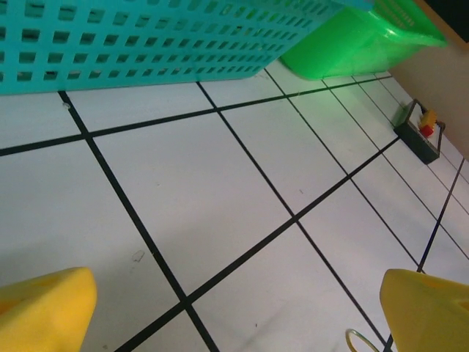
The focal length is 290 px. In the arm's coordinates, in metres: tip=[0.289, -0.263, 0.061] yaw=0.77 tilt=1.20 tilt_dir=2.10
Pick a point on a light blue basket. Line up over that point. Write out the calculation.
Light blue basket: pixel (61, 44)
Where the gripper would land: (175, 317)
Offset right in the picture ≈ -0.081 m
Offset up in the picture ≈ 0.087 m
Picture right, in the arm's axes = (cos(yaw), sin(yaw)) = (cos(0.77), sin(0.77)) = (0.718, 0.696)
Picture up, in the arm's axes = (-sin(yaw), cos(yaw)) = (-0.696, 0.718)
Move = offset right × picture right + offset up × picture up = -0.081 × (0.718, 0.696) + 0.087 × (-0.696, 0.718) = (-0.119, 0.006) m
Target = tip + move = (0.289, -0.263) + (-0.119, 0.006) = (0.170, -0.257) m
Distance to move = √((-0.119)² + 0.006²) = 0.119 m
Already lined up (within 0.02 m)? 0.119 ≥ 0.02, so no
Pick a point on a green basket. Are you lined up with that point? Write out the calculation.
Green basket: pixel (359, 42)
Where the gripper would land: (175, 317)
Offset right in the picture ≈ 0.121 m
Offset up in the picture ≈ 0.239 m
Picture right, in the arm's axes = (cos(yaw), sin(yaw)) = (cos(0.77), sin(0.77)) = (0.718, 0.696)
Picture up, in the arm's axes = (-sin(yaw), cos(yaw)) = (-0.696, 0.718)
Move = offset right × picture right + offset up × picture up = 0.121 × (0.718, 0.696) + 0.239 × (-0.696, 0.718) = (-0.079, 0.256) m
Target = tip + move = (0.289, -0.263) + (-0.079, 0.256) = (0.210, -0.007) m
Distance to move = √((-0.079)² + 0.256²) = 0.268 m
Lined up (within 0.02 m)? 0.268 ≥ 0.02, so no
